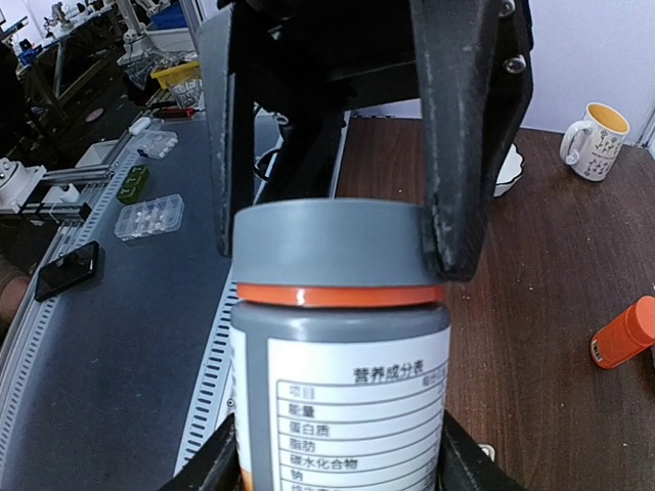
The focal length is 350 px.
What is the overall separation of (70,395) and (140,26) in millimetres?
1173

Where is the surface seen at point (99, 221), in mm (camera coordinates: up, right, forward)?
(43, -454, 574)

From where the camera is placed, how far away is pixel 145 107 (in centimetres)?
81.9

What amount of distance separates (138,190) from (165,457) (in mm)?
477

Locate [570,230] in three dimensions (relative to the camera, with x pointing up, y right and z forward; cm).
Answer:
(2.0, 37.1, 45.5)

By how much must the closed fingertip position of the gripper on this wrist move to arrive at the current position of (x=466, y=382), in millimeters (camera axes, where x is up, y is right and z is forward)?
(-104, 151, 264)

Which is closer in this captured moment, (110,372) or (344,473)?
(344,473)

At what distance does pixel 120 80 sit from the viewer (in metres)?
3.02

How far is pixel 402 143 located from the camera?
0.60 meters

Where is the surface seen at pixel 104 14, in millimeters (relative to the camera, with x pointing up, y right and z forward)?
(2466, -2455, 2618)

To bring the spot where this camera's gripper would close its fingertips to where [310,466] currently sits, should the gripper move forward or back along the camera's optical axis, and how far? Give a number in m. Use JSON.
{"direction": "back", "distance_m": 0.038}

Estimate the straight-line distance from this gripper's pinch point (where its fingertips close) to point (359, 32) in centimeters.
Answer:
12.5

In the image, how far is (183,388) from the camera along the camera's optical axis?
0.38 meters

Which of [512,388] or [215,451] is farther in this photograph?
[512,388]

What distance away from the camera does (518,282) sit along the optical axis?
419 millimetres

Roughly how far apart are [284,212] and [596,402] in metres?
0.46

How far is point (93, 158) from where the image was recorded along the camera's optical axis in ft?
3.63

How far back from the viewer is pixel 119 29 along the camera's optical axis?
9.807ft

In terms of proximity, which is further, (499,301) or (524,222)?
(524,222)

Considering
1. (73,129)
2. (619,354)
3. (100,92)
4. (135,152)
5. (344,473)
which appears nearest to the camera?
(344,473)

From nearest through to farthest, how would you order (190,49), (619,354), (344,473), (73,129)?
(344,473), (619,354), (190,49), (73,129)

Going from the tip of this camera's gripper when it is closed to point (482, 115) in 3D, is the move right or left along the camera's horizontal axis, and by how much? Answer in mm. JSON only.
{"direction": "right", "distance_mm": 26}

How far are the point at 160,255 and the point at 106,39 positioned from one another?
14.047ft

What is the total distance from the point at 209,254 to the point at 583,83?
795 millimetres

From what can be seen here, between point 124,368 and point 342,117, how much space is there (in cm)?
45.2

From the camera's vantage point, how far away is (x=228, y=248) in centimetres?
8.8

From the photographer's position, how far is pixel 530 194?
1.652ft
